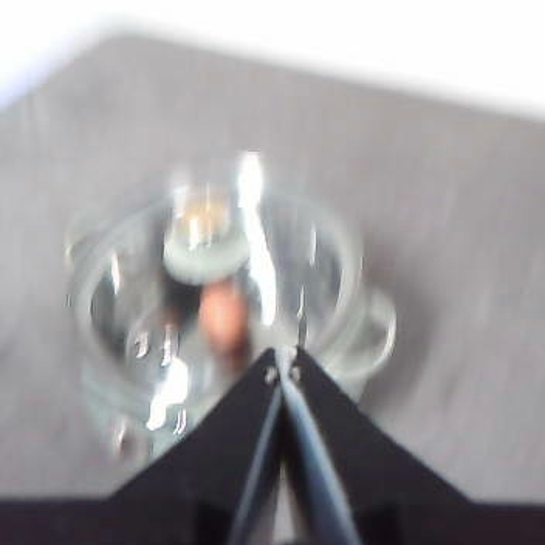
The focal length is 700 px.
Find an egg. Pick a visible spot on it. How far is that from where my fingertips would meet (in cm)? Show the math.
Where the fingertips would meet: pixel (284, 364), depth ≈ 13.4 cm
Egg: pixel (222, 316), depth ≈ 56.0 cm
Ahead = object depth - fingertip depth = 56.0 - 13.4 = 42.6 cm
Right of the fingertips ≈ -5.0 cm
Down from the fingertips ≈ 4.4 cm
Total distance = √(ahead² + right² + down²) = √(42.6² + (-5.0)² + 4.4²) = 43.1 cm
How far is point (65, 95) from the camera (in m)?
1.003
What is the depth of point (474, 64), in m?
0.889
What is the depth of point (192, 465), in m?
0.086
